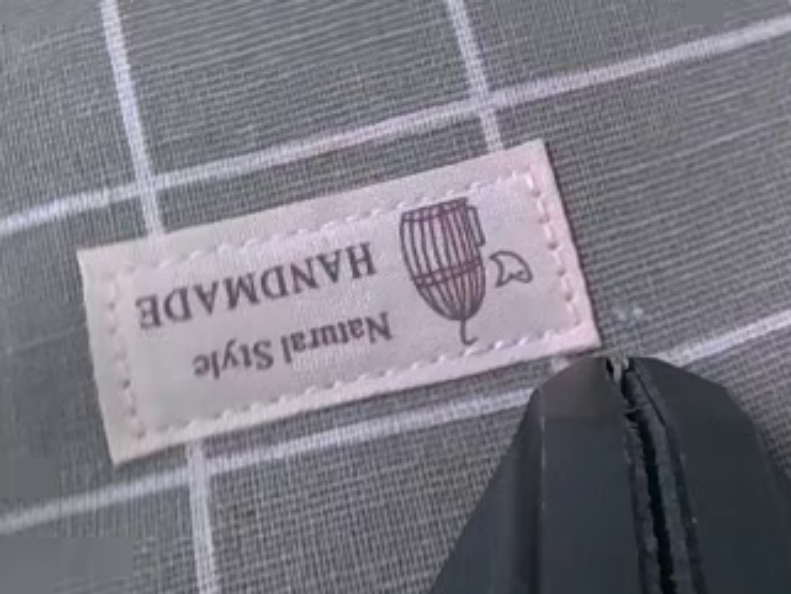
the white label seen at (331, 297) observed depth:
10.4 centimeters.
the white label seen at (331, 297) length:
5.3 centimeters.
